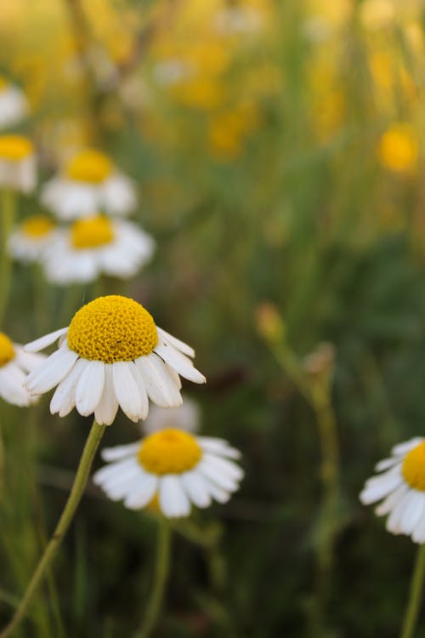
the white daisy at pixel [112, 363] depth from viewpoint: 19.9 cm
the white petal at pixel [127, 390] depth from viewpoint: 19.5 cm
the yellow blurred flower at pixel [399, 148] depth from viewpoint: 45.3 cm
